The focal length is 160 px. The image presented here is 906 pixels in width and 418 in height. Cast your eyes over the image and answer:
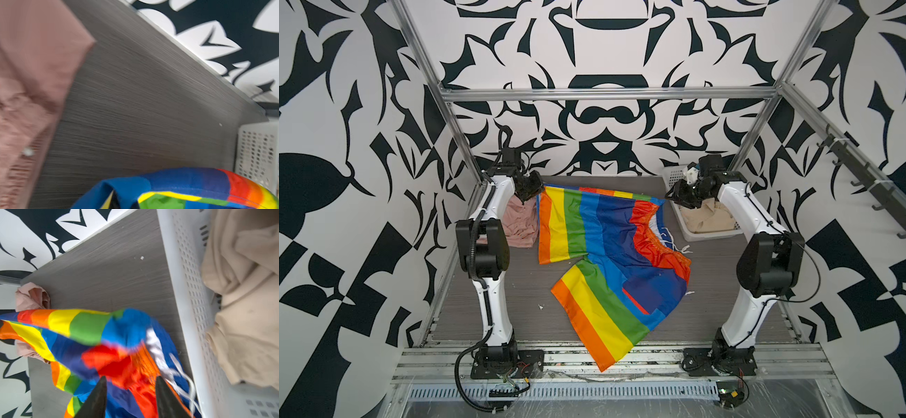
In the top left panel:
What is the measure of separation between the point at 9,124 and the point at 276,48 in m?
0.471

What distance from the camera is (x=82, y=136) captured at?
0.219 metres

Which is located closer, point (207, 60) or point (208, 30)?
point (208, 30)

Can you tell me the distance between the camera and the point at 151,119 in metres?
0.305

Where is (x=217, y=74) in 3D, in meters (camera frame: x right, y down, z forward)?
(0.217, -0.078, 0.484)

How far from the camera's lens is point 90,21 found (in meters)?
0.223

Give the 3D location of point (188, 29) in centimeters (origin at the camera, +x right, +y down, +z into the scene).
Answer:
(9.7, -14.1, 34.0)

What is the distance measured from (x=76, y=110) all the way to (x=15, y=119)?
8.2 cm

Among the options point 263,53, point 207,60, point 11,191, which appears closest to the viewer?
point 11,191

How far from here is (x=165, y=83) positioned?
1.076 feet

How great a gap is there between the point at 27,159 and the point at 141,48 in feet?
0.754

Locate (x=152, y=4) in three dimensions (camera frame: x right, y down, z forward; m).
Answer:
(0.020, -0.164, 0.288)

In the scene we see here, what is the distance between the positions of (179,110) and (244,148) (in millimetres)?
307

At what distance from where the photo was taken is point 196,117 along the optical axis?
1.310 feet

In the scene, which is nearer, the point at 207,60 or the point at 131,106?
the point at 131,106

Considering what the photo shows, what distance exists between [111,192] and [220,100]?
1.499 ft

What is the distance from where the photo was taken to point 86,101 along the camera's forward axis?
0.726 feet

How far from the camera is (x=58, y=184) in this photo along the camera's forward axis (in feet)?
0.657

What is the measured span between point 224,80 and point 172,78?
0.770 feet

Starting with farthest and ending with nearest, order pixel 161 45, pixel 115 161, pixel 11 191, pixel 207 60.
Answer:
1. pixel 207 60
2. pixel 161 45
3. pixel 115 161
4. pixel 11 191

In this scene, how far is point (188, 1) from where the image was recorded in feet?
0.913

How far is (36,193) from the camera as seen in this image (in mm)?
184

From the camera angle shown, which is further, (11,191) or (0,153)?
(11,191)
